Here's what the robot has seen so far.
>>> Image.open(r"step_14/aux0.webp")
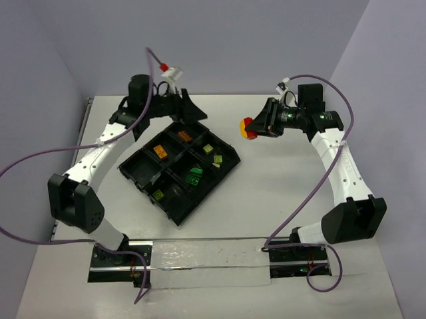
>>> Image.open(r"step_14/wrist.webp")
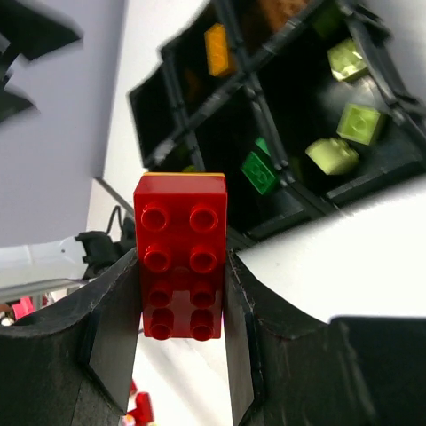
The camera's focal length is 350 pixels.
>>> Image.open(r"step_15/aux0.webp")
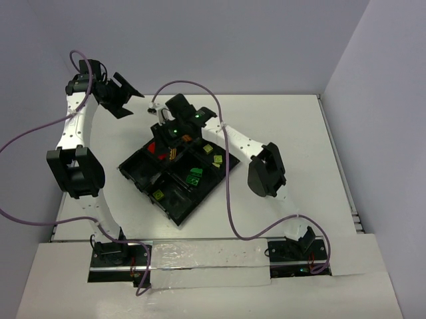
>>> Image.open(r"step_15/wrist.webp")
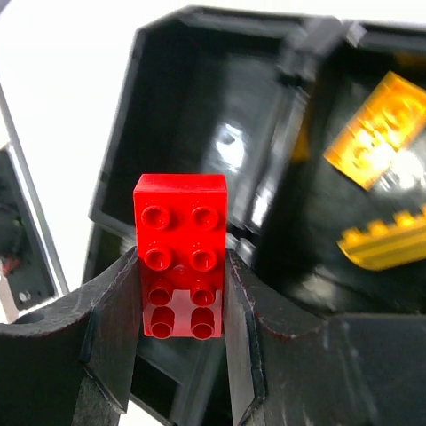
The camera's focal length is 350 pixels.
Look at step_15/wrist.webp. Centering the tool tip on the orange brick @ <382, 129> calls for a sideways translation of 12 cm to the right.
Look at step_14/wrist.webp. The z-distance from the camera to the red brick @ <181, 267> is 13 cm.
